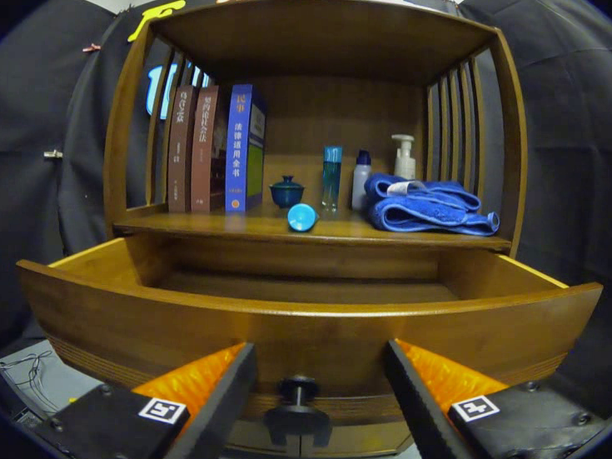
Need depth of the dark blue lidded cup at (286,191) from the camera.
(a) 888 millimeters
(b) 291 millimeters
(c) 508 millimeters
c
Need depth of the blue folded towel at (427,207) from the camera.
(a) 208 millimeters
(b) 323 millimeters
b
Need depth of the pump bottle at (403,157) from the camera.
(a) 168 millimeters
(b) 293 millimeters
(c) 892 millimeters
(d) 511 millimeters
d
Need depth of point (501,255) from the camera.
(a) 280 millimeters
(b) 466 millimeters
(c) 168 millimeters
a
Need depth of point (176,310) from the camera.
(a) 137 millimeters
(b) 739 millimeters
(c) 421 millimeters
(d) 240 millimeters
a
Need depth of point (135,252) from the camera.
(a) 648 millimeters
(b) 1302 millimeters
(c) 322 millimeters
c
